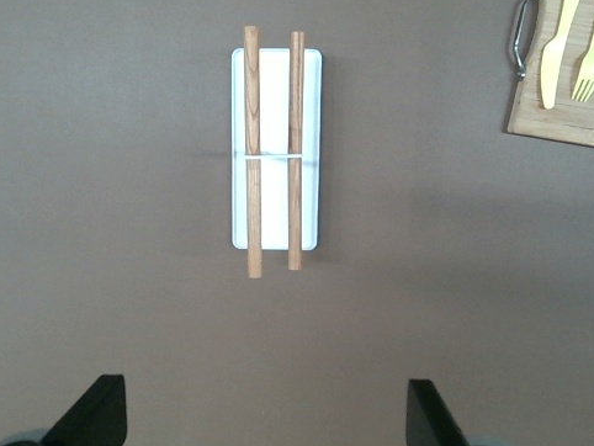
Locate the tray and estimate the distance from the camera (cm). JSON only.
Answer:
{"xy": [314, 147], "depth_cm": 57.6}

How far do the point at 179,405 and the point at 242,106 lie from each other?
40.8cm

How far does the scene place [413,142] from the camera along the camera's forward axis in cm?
58.3

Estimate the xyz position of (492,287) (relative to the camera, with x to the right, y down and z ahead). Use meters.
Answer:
(0.252, 0.084, 0.614)

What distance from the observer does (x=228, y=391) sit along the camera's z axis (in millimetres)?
643

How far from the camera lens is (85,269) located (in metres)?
0.62

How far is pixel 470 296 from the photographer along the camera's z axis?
0.62 m

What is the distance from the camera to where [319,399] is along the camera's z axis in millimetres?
644

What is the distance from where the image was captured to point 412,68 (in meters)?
0.57

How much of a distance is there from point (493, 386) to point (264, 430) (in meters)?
0.32

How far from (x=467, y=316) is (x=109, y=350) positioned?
47.7cm

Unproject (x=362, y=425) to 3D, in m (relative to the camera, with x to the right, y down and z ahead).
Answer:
(0.090, 0.278, 0.650)

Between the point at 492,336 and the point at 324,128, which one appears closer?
the point at 324,128

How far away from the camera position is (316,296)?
2.030ft

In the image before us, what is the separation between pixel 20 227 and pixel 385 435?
557 millimetres

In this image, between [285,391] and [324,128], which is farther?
[285,391]

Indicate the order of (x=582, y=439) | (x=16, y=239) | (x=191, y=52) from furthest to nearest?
(x=582, y=439) > (x=16, y=239) > (x=191, y=52)

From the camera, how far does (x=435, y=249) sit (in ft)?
1.99
